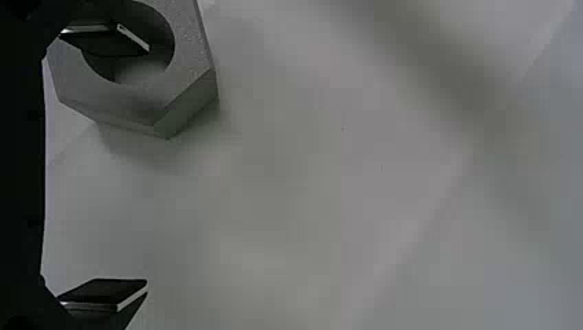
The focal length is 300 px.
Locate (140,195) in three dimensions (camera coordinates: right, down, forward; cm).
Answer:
(-11.3, 2.1, 21.9)

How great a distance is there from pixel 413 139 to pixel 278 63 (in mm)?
131

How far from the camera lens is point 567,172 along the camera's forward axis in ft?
0.87

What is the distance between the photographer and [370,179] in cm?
24.6

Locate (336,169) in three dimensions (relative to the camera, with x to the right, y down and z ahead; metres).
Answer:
(0.035, 0.002, 0.243)

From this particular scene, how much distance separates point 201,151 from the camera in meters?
0.23

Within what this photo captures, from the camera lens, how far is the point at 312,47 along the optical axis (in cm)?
25.1

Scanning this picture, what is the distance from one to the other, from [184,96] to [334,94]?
0.403ft

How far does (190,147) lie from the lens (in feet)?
0.74

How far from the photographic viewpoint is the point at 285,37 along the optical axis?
248 millimetres

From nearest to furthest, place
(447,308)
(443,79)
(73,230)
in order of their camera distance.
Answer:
(73,230)
(447,308)
(443,79)

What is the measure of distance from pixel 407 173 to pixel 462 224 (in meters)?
0.06

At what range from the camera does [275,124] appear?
240 mm

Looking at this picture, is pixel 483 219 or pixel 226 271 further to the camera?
pixel 483 219

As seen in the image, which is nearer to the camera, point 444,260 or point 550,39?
point 444,260

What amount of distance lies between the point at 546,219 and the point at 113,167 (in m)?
0.36

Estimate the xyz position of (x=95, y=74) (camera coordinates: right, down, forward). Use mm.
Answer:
(-111, -52, 165)

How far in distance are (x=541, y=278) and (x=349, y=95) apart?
0.727ft

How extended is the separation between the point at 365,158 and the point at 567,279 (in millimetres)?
199

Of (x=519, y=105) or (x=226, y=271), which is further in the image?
(x=519, y=105)

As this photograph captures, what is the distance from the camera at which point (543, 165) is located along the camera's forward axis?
265 mm

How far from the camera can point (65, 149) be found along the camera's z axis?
0.21m

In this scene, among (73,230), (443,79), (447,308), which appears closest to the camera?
(73,230)
